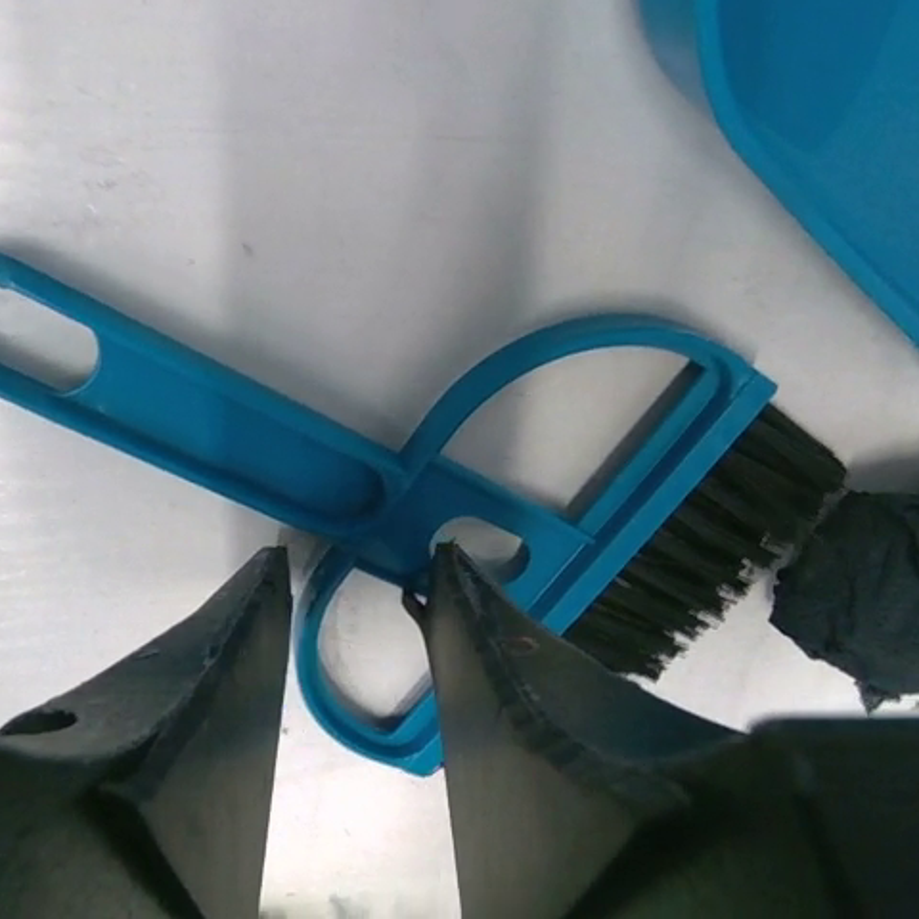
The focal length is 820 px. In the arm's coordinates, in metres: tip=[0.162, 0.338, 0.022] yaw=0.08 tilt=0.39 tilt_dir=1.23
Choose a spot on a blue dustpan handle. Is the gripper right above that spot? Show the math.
Blue dustpan handle: at (163, 403)
Spot straight below the gripper: (352, 558)
Error right in the image: about -0.029 m
Error up in the image: about 0.033 m
Image right, in the arm's axes = (cos(yaw), sin(yaw)) = (cos(0.08), sin(0.08)) = (0.997, 0.080)
Image up, in the arm's axes = (-sin(yaw), cos(yaw)) = (-0.080, 0.997)
Move = error right * image right + error up * image up = -0.029 * (0.997, 0.080) + 0.033 * (-0.080, 0.997) = (-0.032, 0.031) m
New position = tip + move = (0.162, 0.338) + (-0.032, 0.031) = (0.130, 0.369) m
Distance to move = sqrt((-0.032)^2 + 0.031^2) = 0.045 m
Lined up (within 0.02 m)? 0.045 >= 0.02, so no
